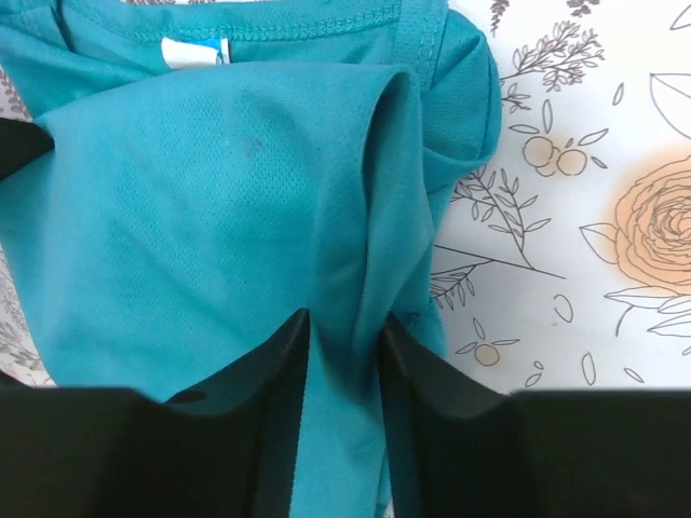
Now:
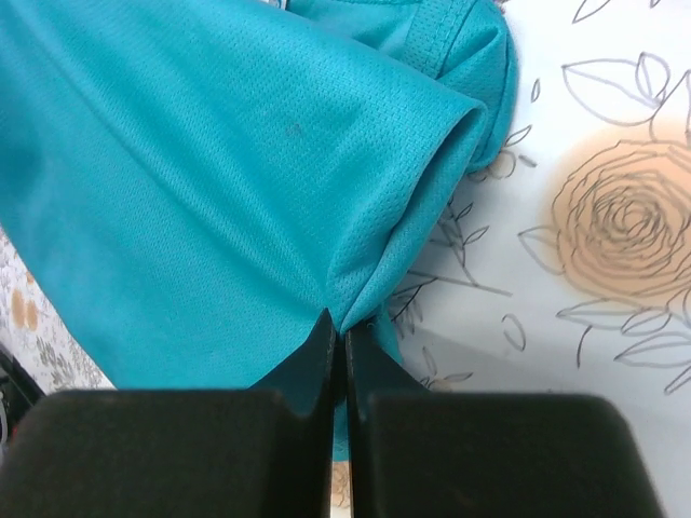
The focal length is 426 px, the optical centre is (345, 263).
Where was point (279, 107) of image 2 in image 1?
moved
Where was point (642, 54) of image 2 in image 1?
out of view
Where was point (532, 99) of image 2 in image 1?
[614, 103]
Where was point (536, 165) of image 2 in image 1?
[606, 167]
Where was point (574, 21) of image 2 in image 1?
[672, 28]
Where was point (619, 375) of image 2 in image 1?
[649, 341]
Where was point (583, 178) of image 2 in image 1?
[650, 184]
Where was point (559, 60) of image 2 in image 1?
[648, 68]
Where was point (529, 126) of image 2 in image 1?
[606, 129]
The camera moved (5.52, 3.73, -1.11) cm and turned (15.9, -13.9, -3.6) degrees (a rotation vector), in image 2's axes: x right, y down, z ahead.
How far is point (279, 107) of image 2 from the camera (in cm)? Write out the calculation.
Match in image 1: it moved, so can't triangulate
Depth ≈ 12.7 cm
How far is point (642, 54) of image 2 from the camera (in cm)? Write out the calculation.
Match in image 1: out of view, so can't triangulate
Depth ≈ 10.2 cm
